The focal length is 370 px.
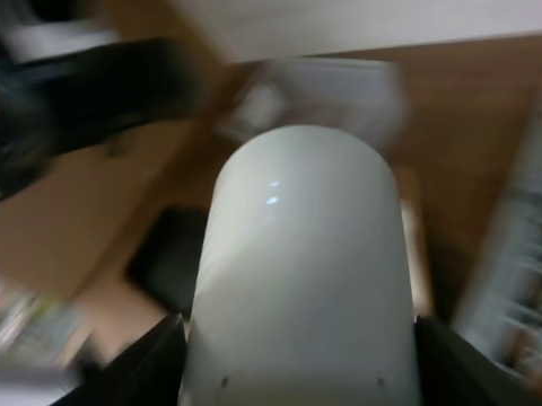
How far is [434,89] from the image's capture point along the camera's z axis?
638 millimetres

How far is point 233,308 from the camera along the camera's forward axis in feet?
0.278

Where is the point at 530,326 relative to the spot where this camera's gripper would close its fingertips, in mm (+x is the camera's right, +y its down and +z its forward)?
(256, 91, 256)

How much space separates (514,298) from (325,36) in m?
0.716

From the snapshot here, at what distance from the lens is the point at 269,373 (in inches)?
2.96

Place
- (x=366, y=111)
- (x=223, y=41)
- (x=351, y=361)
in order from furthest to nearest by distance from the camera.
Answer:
(x=223, y=41), (x=366, y=111), (x=351, y=361)

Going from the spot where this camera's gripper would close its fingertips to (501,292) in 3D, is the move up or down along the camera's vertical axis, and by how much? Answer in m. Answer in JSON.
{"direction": "down", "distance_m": 0.065}

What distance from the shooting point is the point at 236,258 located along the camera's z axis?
0.092 metres

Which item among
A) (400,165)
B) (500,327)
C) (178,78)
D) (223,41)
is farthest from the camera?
(223,41)

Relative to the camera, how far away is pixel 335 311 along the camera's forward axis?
8.0cm

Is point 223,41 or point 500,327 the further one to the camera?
point 223,41

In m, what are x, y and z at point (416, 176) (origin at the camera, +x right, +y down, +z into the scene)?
(0.226, -0.041, 0.553)

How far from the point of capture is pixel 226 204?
106 mm

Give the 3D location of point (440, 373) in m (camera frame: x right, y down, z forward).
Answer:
(0.036, 0.036, 0.074)

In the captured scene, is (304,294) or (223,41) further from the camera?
(223,41)

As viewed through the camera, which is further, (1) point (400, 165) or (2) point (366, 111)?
(2) point (366, 111)

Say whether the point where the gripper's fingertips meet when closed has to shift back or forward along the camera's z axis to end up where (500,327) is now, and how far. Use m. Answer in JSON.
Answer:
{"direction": "forward", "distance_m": 0.272}

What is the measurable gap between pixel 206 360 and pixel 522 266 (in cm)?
42.8

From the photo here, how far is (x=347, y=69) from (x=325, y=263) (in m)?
0.688

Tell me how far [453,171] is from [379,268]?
49.5cm

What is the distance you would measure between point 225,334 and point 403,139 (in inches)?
23.60

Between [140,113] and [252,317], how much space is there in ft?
0.828

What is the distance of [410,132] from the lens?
24.16 inches

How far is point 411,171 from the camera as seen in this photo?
1.848 feet

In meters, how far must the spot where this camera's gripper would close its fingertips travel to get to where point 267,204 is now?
0.035

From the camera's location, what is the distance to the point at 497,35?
57.6cm

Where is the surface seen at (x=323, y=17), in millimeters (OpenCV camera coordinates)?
(120, -420, 818)
